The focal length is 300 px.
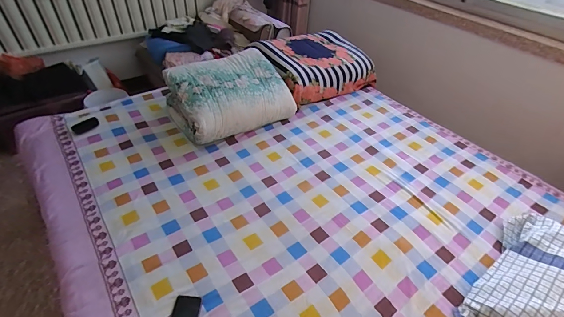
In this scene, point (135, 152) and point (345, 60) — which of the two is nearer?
point (135, 152)

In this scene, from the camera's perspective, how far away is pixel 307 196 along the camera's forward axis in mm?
1179

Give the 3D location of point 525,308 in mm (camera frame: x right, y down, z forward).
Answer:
(683, 420, 839)

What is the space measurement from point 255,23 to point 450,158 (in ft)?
4.661

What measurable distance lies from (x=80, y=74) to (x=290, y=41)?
132.3 cm

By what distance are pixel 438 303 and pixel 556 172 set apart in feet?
4.002

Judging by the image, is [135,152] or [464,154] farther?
[464,154]

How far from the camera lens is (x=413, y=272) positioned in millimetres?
981

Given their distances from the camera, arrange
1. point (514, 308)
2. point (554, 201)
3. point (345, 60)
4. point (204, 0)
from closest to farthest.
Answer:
point (514, 308)
point (554, 201)
point (345, 60)
point (204, 0)

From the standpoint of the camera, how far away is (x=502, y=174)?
52.37 inches

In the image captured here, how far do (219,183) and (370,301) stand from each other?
677 millimetres

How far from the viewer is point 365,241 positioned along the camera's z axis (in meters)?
1.050

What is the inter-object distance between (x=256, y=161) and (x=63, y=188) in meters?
0.709

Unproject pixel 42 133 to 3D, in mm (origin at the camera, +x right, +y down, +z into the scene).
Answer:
(-1007, -104, 1257)

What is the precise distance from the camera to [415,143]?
1.446 m

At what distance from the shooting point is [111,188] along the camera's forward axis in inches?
44.04

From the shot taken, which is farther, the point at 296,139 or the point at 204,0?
the point at 204,0

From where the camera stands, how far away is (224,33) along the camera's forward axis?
200.1 cm

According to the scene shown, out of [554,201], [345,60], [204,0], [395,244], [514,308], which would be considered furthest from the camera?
[204,0]

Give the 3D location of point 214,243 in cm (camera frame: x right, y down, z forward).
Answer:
(-22.9, 28.6, 101.2)

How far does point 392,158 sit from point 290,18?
1657 millimetres

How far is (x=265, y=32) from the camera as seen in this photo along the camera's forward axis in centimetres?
195.1

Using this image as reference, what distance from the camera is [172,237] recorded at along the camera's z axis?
3.338 ft
